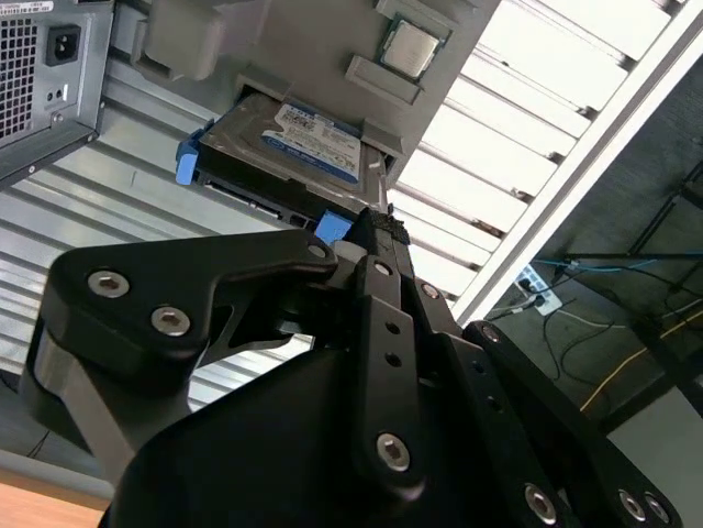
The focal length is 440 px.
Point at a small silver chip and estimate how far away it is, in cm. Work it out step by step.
Position in the image: (409, 48)
Opposite edges: (388, 39), (429, 61)
Size in pixels = sqrt((429 - 388)**2 + (61 - 39)**2) = 47 px
Real size ~ 3.3 cm
Depth = focal length * real size / size in pixels = 440 * 3.3 / 47 = 30.9 cm
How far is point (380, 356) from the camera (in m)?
0.083
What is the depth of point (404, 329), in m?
0.096
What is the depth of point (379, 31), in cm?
30.5
